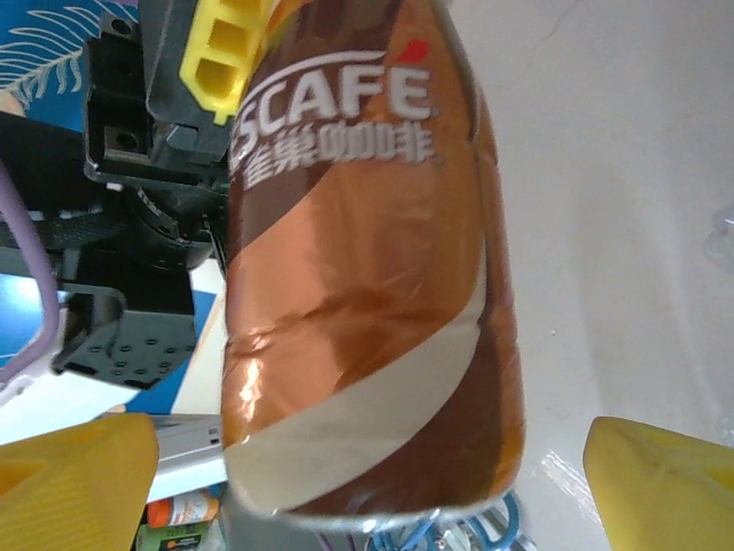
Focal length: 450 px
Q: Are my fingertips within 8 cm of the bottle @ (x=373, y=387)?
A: Yes
